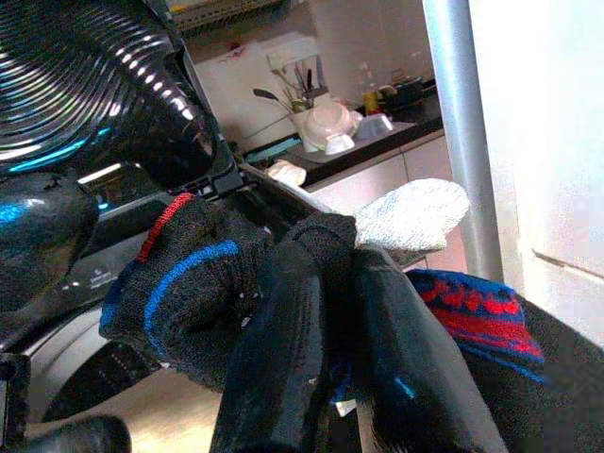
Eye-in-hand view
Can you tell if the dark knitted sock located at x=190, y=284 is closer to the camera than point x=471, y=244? Yes
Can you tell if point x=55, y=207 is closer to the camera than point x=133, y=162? Yes
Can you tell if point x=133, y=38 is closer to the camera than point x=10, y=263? No
